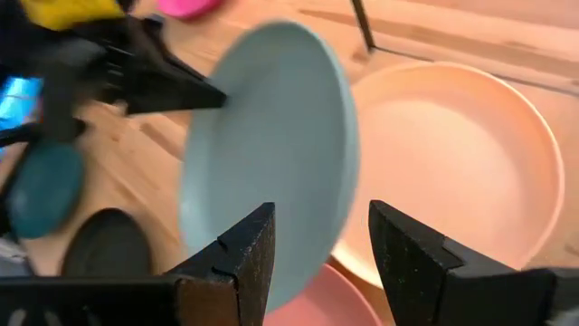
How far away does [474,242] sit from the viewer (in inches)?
8.56

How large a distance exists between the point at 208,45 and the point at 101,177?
295 mm

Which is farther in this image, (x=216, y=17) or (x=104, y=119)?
(x=104, y=119)

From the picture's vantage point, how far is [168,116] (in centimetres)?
47.5

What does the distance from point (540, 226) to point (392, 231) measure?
183mm

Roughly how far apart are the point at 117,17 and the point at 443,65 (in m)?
0.265

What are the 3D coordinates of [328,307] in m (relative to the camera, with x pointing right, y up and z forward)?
(0.028, -0.123, 0.251)

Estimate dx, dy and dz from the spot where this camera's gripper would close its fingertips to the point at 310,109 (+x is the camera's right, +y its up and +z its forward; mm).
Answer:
(-2, 50, 62)

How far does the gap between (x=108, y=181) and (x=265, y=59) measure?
430 millimetres

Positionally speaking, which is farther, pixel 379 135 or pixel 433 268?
pixel 379 135

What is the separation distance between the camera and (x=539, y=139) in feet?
0.702

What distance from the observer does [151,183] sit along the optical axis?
1.491 ft

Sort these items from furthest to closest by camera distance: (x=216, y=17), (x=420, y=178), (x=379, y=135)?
(x=216, y=17)
(x=379, y=135)
(x=420, y=178)

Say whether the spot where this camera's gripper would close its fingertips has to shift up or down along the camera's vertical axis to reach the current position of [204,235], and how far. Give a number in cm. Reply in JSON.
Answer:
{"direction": "down", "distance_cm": 3.9}

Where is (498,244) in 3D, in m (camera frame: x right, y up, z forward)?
(0.146, -0.058, 0.209)

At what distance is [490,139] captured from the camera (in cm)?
22.7

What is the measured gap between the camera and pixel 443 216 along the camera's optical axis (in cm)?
22.9

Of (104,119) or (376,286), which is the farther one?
(104,119)

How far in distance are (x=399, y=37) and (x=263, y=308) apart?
1.106 feet

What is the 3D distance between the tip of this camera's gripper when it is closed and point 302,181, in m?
0.059

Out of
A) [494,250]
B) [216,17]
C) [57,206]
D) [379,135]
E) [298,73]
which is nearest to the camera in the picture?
[298,73]

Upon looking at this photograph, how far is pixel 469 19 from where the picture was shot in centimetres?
30.5

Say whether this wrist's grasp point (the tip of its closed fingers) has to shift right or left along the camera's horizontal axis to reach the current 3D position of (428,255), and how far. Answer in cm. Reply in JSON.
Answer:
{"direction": "right", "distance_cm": 1.9}

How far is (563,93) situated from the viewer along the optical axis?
254 mm

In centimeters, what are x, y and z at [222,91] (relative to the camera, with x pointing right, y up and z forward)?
(-6.3, 6.1, 25.1)

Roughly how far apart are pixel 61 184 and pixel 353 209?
57.5 cm

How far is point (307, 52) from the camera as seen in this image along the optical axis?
0.178m
